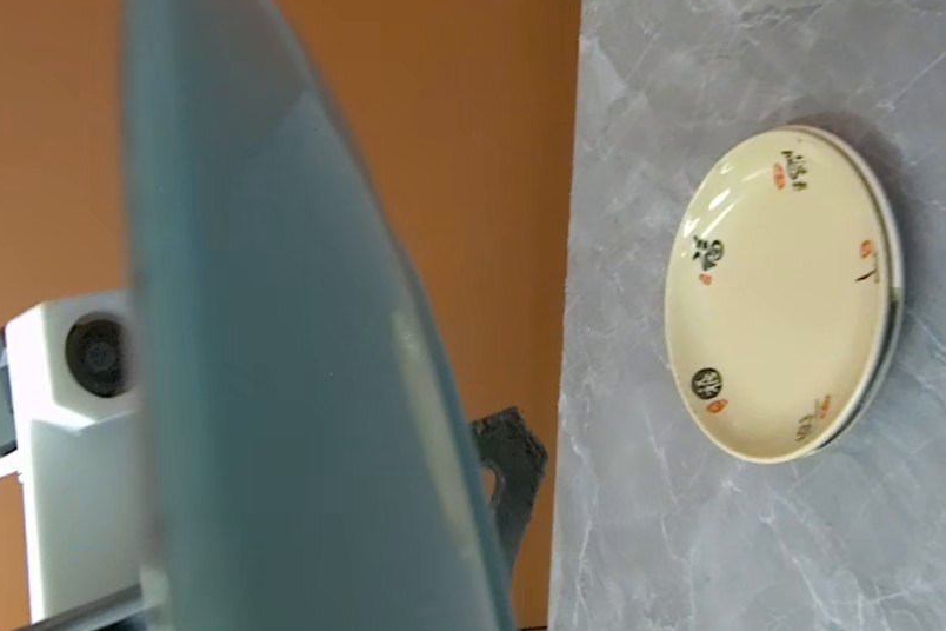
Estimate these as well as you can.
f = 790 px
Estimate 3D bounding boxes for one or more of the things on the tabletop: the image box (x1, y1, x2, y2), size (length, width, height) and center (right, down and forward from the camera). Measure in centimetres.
cream patterned plate: [665, 126, 901, 463], [14.6, 14.1, 2.0], [15.3, -1.2, 39.3] cm

